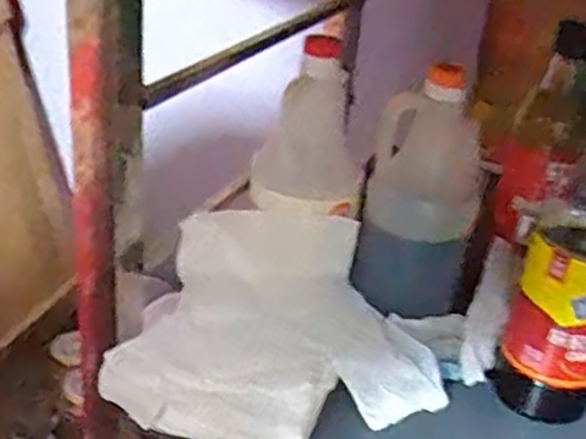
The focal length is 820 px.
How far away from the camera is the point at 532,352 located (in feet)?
1.83

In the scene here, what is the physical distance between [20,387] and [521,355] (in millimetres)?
687

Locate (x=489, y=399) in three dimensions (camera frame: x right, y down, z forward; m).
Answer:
(0.144, 0.132, 0.584)

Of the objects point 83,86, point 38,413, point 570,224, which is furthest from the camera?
point 38,413

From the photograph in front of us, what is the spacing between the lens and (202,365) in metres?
0.53

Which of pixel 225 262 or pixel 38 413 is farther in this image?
pixel 38 413

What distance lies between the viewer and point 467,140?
602 mm

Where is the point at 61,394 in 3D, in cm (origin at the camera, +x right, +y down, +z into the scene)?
(-28.1, 21.5, 101.7)

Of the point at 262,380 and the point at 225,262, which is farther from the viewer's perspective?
the point at 225,262

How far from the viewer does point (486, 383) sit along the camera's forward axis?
587 millimetres

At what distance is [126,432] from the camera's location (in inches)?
23.23

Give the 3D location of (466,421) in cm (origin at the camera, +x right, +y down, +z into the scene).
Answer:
(12.5, 14.6, 57.6)

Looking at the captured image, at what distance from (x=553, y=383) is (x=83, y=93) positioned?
1.193 feet

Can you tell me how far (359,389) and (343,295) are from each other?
8.5 centimetres

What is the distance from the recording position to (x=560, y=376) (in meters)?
0.55

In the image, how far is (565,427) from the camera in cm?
56.2

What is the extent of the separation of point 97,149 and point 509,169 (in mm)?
310

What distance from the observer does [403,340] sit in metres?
0.60

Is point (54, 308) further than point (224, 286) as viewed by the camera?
Yes

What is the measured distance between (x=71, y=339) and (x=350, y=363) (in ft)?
1.89

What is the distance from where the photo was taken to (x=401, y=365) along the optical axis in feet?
1.93

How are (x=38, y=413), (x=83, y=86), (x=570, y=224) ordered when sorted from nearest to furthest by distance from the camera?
1. (x=83, y=86)
2. (x=570, y=224)
3. (x=38, y=413)

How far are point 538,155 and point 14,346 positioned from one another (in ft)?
2.33
